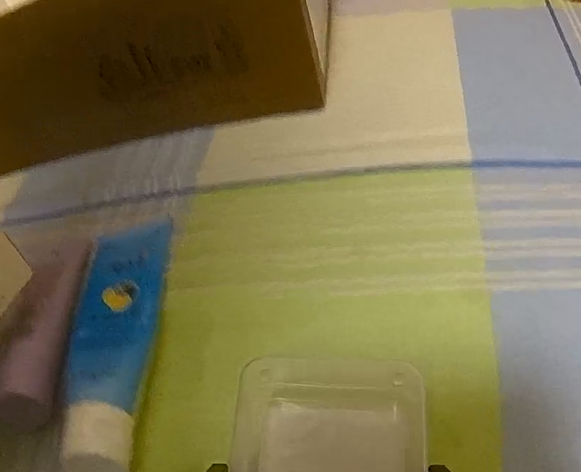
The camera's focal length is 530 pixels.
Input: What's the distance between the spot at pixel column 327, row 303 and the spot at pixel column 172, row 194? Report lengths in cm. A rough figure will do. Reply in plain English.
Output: It's about 12 centimeters.
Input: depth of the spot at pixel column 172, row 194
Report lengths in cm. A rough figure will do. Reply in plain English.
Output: Approximately 30 centimeters.
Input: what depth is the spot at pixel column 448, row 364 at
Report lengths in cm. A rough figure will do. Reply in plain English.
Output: About 19 centimeters from the camera.
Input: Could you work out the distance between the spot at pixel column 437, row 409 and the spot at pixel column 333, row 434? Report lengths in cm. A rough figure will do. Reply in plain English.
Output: Looks like 6 centimeters.
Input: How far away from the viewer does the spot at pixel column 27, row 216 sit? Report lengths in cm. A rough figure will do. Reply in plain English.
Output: About 32 centimeters.
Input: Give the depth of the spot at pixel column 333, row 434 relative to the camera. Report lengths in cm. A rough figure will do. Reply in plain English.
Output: The depth is 14 centimeters.
